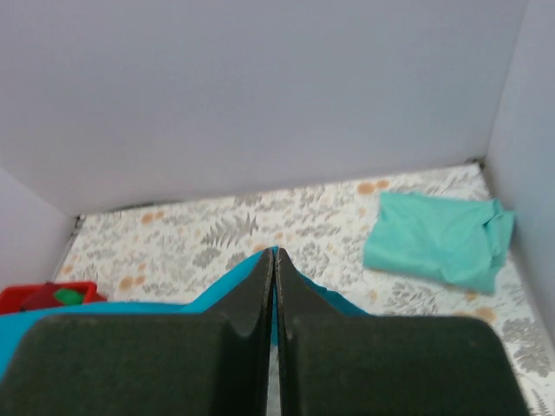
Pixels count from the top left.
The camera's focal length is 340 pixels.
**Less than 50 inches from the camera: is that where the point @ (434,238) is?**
Yes

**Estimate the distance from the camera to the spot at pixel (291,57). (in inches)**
24.6 inches

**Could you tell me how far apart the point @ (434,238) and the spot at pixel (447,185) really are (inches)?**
6.6 inches

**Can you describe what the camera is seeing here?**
A dark gripper reaches over a surface with a pale floral pattern, enclosed by plain light-coloured walls. A folded teal-green cloth lies on the right, and a bright blue cloth is partly hidden behind the gripper. At the left edge there is something red with a bit of green in it.

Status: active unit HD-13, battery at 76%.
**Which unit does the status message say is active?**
The active unit is HD-13.

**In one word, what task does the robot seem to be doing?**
Folding

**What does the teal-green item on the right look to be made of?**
Soft fabric

